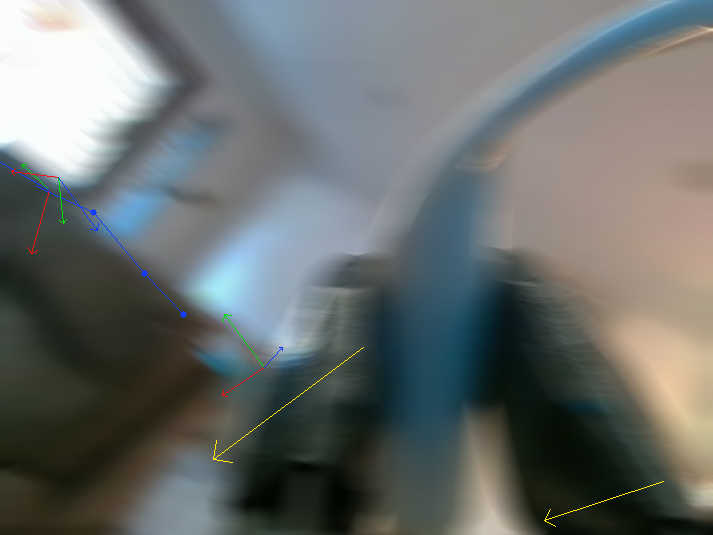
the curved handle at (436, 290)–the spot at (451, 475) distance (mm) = 41
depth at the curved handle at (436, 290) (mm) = 73
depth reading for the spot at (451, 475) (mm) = 89
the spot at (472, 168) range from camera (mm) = 67
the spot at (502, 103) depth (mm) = 65
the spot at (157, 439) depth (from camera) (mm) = 875
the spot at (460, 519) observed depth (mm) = 97
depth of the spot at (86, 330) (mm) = 862
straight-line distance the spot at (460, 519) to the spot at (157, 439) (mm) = 926
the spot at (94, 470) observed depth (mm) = 821
